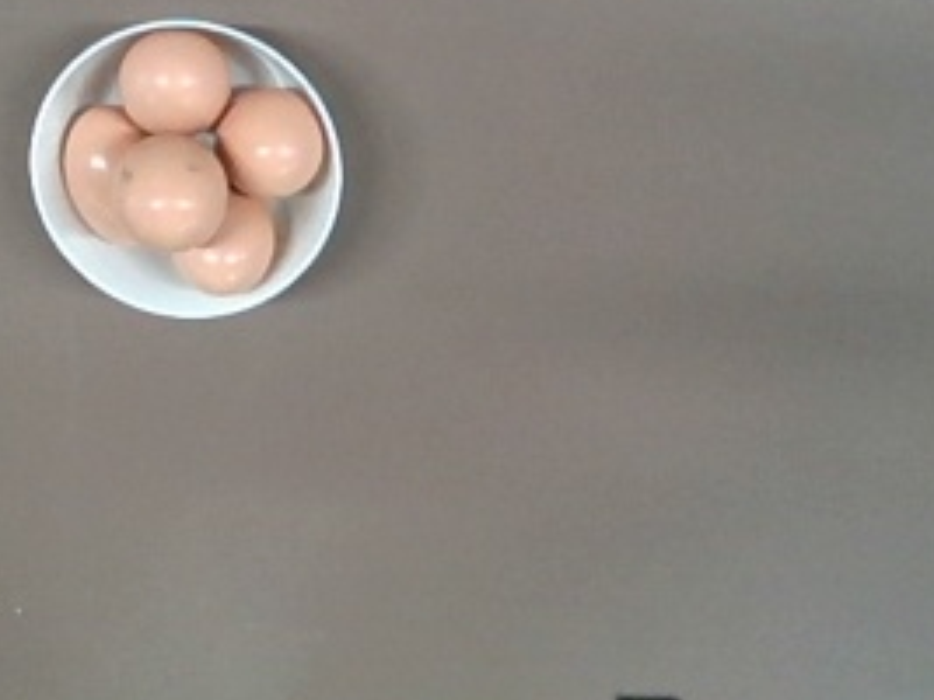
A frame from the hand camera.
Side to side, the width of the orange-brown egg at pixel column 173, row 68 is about 4 cm.
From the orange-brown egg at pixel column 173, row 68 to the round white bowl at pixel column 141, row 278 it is 9 cm.
